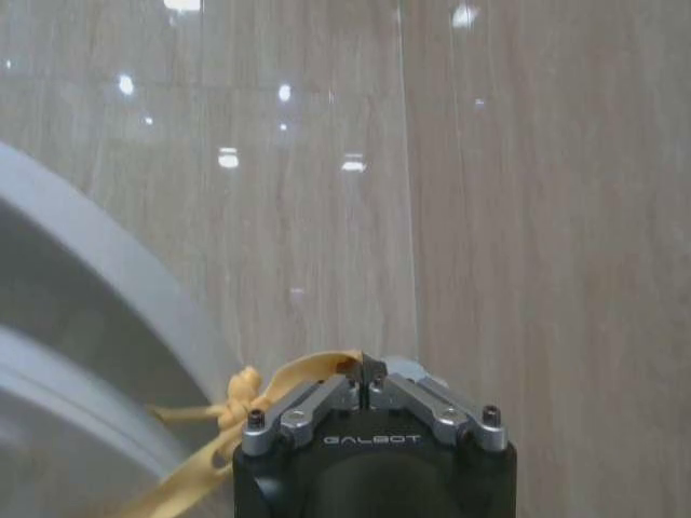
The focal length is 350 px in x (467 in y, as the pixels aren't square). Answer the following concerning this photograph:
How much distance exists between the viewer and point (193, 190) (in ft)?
2.468

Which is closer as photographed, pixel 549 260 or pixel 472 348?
pixel 549 260

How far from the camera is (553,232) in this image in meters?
0.414

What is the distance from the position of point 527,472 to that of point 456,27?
1.868ft

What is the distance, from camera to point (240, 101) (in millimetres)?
798

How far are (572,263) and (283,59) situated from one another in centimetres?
70.3

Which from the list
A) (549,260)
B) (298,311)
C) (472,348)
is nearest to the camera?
(549,260)

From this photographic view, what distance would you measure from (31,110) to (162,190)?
0.950ft

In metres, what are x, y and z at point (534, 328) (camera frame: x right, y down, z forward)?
(0.241, 0.065, 0.448)

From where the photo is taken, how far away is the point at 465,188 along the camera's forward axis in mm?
610

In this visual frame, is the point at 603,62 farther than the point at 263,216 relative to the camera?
No

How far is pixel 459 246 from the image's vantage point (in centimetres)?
63.4

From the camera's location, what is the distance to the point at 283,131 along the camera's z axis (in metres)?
0.802

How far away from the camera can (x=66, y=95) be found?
734 mm

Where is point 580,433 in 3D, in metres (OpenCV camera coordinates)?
(0.255, 0.142, 0.378)

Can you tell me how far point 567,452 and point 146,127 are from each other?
34.34 inches

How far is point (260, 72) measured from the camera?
0.815 meters

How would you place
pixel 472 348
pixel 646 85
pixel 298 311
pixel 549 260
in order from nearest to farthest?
1. pixel 646 85
2. pixel 549 260
3. pixel 472 348
4. pixel 298 311

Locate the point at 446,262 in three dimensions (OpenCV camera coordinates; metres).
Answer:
(0.192, 0.001, 0.687)

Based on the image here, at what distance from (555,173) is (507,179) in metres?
0.091

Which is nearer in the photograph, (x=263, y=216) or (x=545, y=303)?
(x=545, y=303)

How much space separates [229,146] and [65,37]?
15.28 inches

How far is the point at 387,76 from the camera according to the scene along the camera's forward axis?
0.863 meters
